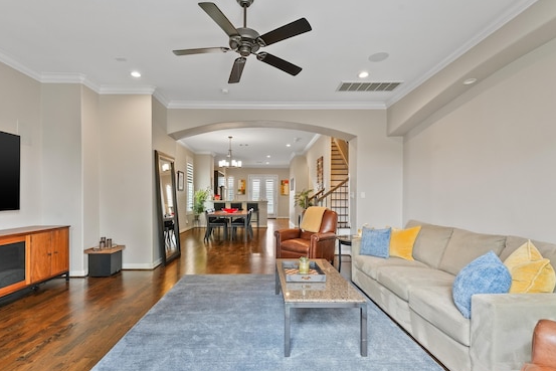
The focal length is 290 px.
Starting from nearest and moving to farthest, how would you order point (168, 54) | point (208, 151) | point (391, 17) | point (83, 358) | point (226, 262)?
point (83, 358) → point (391, 17) → point (168, 54) → point (226, 262) → point (208, 151)

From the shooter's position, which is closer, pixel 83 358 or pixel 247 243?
pixel 83 358

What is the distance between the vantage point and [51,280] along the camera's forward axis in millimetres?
3789

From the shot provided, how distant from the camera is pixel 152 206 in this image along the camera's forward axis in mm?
4611

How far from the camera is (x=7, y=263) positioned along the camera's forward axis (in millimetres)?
2955

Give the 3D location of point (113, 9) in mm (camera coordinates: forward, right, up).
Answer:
(2689, -1537, 1631)

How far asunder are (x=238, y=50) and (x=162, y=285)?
304 centimetres

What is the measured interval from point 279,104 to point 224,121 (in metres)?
1.02

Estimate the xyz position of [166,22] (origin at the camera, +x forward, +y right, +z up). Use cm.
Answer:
(292, -112, 162)

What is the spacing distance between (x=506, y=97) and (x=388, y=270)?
2140 mm

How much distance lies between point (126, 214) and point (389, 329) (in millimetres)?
4031

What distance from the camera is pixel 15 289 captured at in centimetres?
303

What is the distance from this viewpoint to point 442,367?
2.08 meters

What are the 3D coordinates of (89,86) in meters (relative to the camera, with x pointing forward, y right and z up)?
(4.29, -2.84, 1.48)

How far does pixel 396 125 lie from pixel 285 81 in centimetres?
205

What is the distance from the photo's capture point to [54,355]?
2084 mm

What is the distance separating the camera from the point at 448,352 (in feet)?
6.62

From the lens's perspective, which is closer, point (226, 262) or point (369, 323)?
point (369, 323)

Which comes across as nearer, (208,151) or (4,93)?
(4,93)

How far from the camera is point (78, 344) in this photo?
88.7 inches

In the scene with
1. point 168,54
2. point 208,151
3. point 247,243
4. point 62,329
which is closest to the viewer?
point 62,329

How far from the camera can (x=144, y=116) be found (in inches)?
180

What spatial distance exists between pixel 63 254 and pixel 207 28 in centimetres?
345
